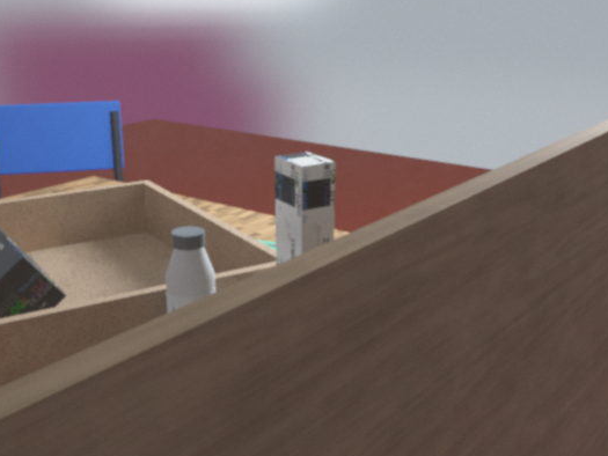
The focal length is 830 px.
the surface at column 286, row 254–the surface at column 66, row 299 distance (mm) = 301
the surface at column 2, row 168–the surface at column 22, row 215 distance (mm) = 1618
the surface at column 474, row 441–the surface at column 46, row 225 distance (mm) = 683
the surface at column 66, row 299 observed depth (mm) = 948
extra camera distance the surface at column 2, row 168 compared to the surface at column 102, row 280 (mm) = 1587
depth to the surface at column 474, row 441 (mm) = 648
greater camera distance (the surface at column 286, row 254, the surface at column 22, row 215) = surface at column 22, row 215
